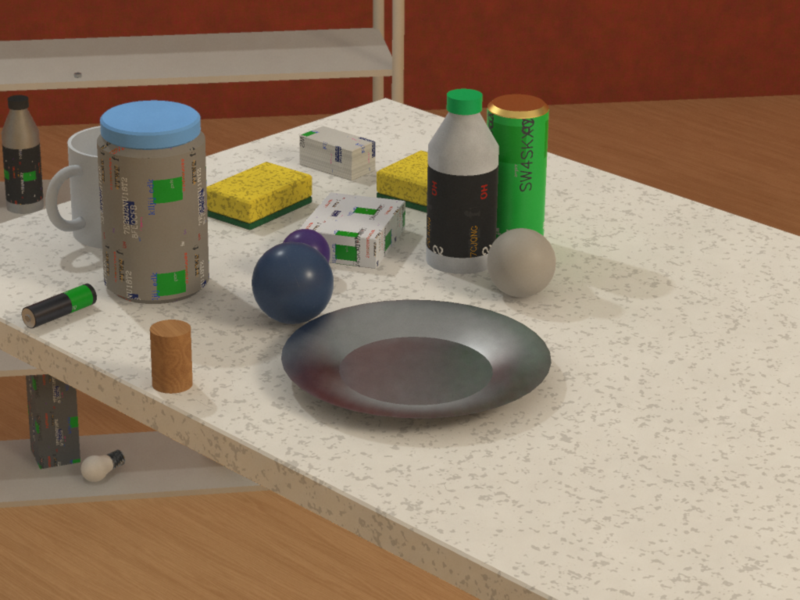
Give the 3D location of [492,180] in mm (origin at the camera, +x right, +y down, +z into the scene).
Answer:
(79, -101, 1821)

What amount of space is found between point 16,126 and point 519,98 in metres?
1.432

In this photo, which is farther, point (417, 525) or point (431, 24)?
point (431, 24)

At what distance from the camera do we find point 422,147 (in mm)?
2125

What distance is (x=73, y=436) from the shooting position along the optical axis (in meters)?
3.386

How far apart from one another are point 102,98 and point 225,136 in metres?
0.298

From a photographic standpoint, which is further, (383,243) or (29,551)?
(29,551)

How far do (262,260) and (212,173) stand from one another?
1.134ft

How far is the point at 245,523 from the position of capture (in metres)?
3.261

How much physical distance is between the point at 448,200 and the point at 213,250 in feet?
0.718

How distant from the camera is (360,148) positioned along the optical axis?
2.035 meters

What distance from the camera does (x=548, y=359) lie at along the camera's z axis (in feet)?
5.431

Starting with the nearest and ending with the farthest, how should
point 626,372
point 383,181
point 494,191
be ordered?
point 626,372
point 494,191
point 383,181

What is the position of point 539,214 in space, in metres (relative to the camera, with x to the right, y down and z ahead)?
(0.121, -0.075, 1.869)

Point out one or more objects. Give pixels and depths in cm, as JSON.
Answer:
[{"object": "plate", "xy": [416, 358], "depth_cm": 168.2}, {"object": "battery", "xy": [58, 305], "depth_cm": 174.3}]

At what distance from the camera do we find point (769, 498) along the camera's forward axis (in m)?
1.496

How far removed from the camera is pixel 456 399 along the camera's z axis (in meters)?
1.620

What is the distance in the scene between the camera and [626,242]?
6.266 ft
